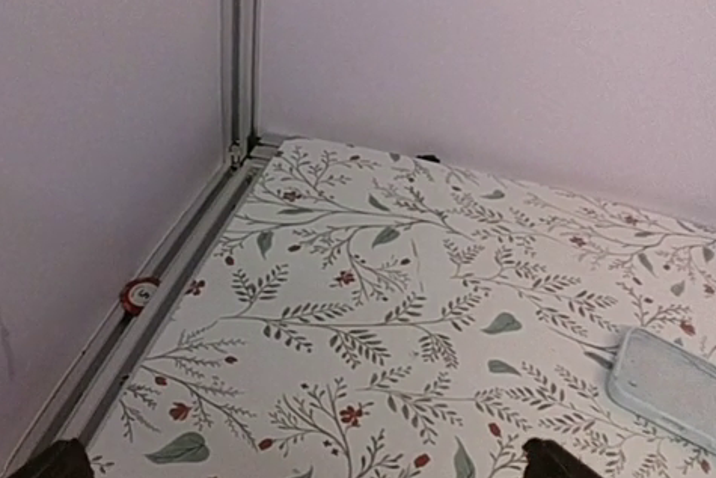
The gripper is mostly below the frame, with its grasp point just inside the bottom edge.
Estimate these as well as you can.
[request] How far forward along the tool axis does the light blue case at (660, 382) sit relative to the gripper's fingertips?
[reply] 5.8 inches
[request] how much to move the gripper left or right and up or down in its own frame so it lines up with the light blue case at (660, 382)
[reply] right: 9.7 inches / down: 5.5 inches
